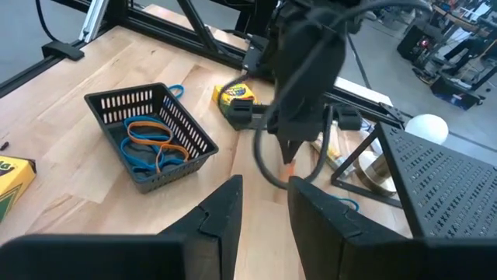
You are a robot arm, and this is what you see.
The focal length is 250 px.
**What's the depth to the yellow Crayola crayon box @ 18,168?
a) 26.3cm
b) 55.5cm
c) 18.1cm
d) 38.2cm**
a) 26.3cm

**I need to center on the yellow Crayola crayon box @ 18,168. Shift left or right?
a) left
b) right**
a) left

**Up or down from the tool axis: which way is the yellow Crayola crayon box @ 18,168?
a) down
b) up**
a) down

